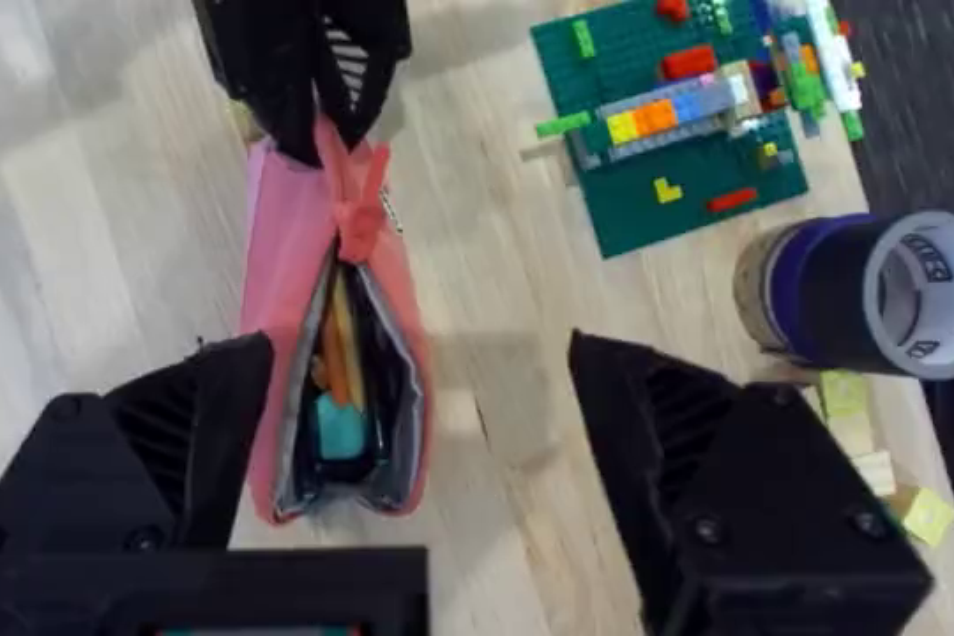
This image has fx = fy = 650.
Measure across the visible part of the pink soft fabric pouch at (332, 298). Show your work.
Real size ≈ 20.4 cm
Opposite edges: (324, 118), (342, 494)
Size in pixels = sqrt((342 - 324)^2 + (494 - 118)^2) = 376 px
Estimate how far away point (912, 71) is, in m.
1.448
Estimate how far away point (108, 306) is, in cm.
38.5
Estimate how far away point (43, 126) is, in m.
0.381
